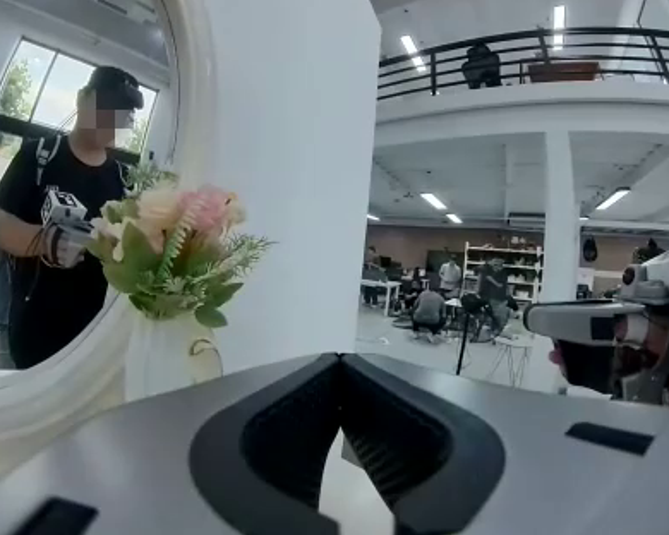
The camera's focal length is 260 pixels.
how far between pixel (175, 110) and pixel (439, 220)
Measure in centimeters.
496.7
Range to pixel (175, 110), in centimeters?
27.7
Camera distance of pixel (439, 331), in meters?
3.990
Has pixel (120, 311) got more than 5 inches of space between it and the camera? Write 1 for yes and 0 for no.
1
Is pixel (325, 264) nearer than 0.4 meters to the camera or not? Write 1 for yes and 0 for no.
0
